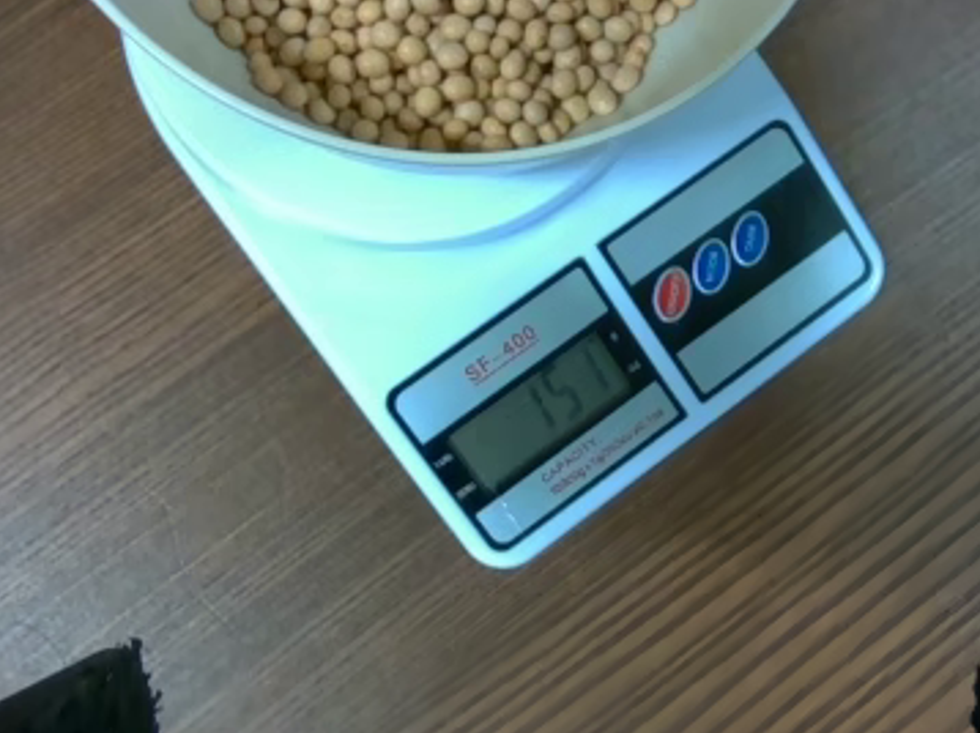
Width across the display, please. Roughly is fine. 2 centimeters
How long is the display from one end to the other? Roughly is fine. 5 centimeters
